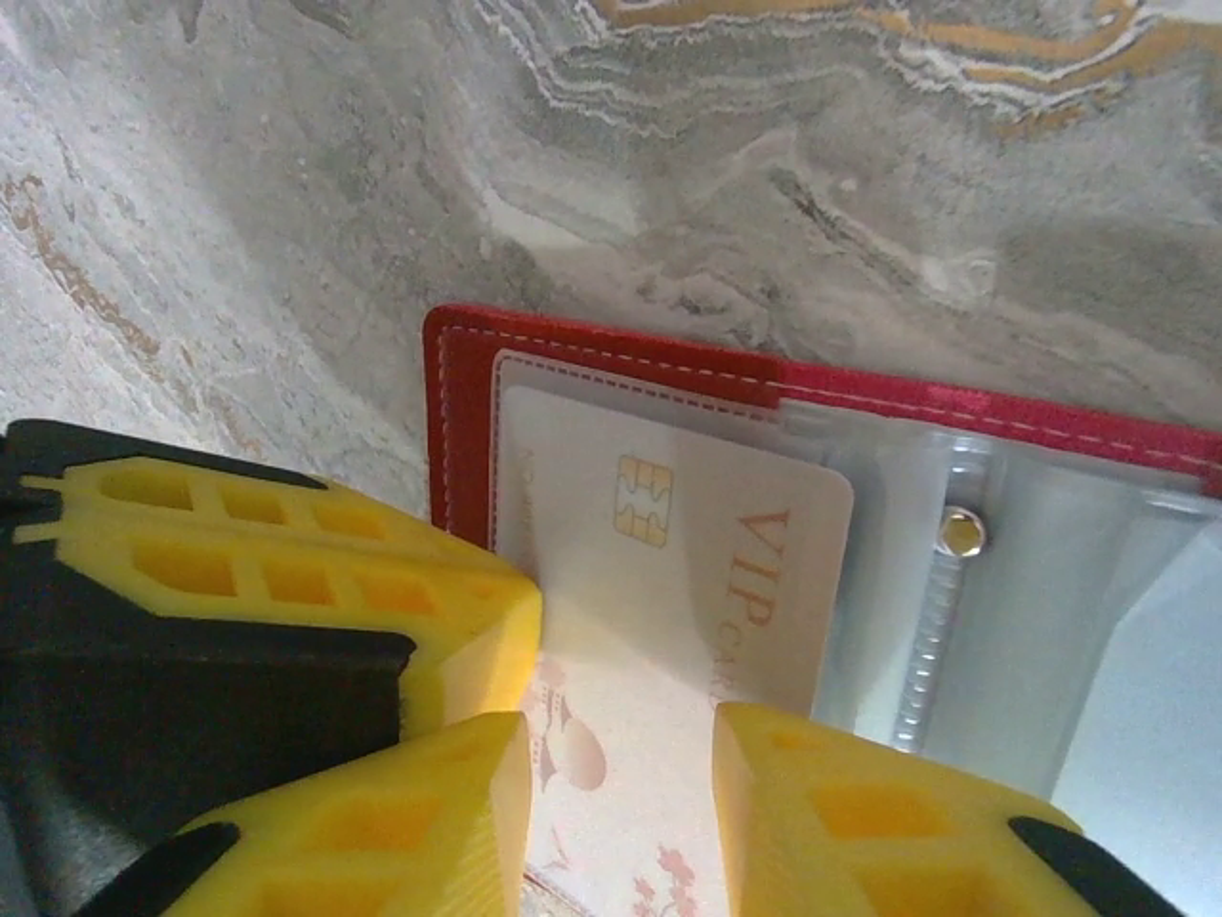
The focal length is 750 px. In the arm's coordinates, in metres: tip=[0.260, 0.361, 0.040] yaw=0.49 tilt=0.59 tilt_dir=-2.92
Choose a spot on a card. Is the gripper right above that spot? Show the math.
Card: pixel (669, 575)
Where the gripper would land: (679, 682)
Error right in the image ≈ -0.002 m
Error up in the image ≈ 0.016 m
Image right, in the arm's axes = (cos(yaw), sin(yaw)) = (cos(0.49), sin(0.49)) = (0.882, 0.471)
Image up, in the arm's axes = (-sin(yaw), cos(yaw)) = (-0.471, 0.882)
Move = error right * image right + error up * image up = -0.002 * (0.882, 0.471) + 0.016 * (-0.471, 0.882) = (-0.009, 0.013) m
Target = tip + move = (0.260, 0.361) + (-0.009, 0.013) = (0.251, 0.374) m
Length of the move = sqrt((-0.009)^2 + 0.013^2) = 0.016 m
Lined up (within 0.02 m)? 0.016 < 0.02, so yes
